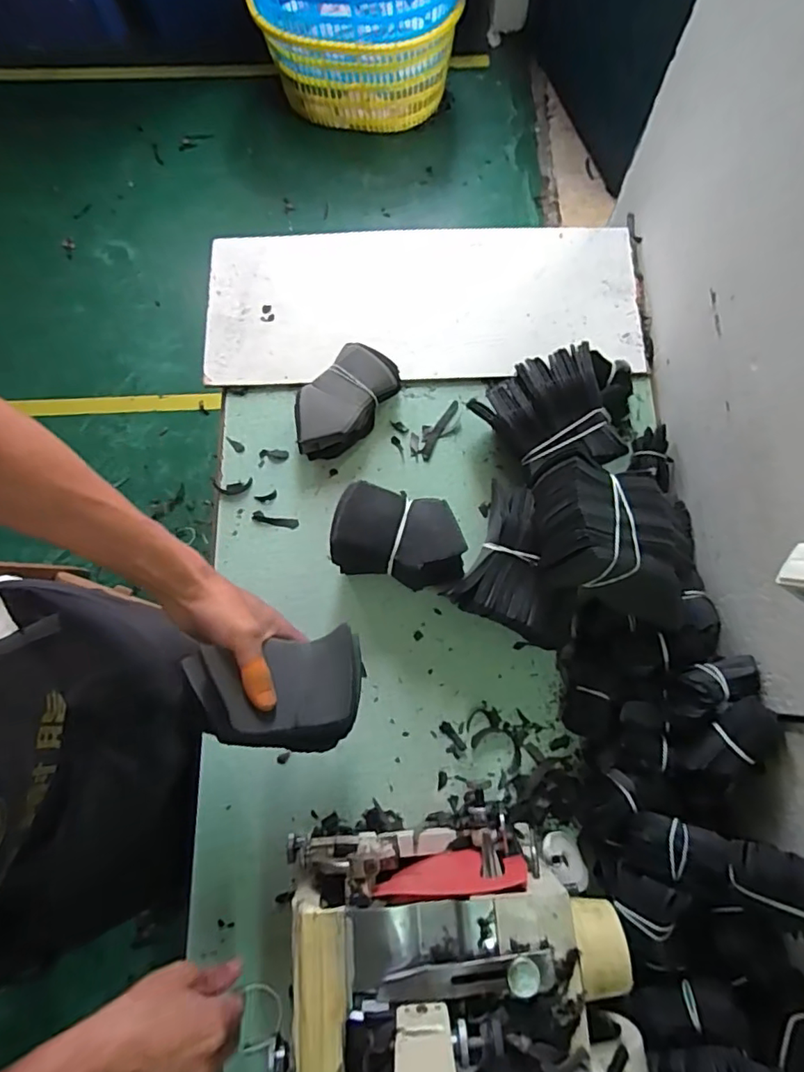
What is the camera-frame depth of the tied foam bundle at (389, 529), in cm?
59.9
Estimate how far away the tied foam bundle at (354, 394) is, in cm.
66.5
